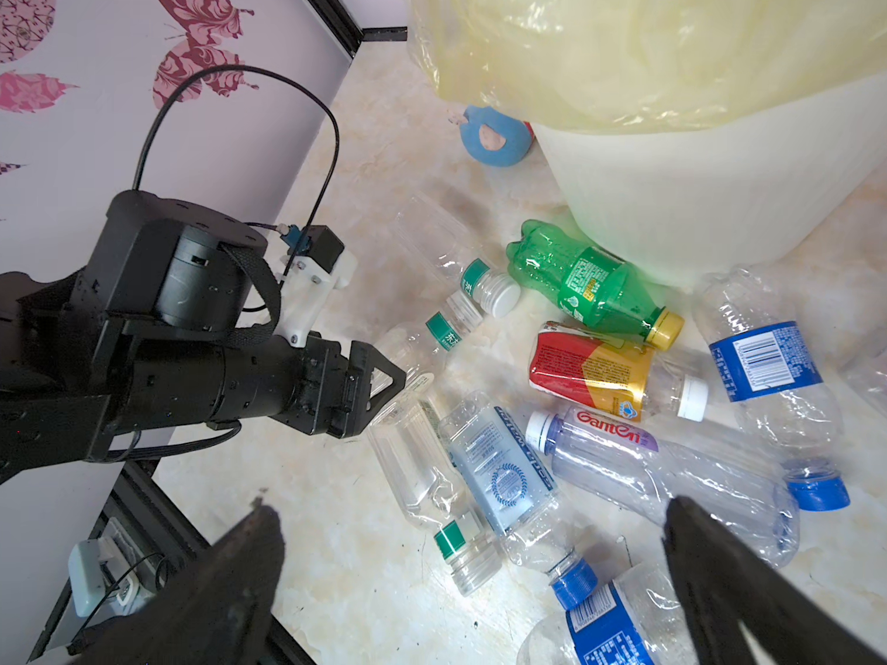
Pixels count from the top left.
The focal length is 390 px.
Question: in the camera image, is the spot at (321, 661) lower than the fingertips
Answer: yes

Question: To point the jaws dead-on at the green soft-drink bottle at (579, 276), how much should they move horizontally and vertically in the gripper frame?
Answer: right by 94mm; down by 47mm

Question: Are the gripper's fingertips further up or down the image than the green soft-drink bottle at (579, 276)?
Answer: down

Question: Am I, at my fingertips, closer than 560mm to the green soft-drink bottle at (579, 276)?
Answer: yes

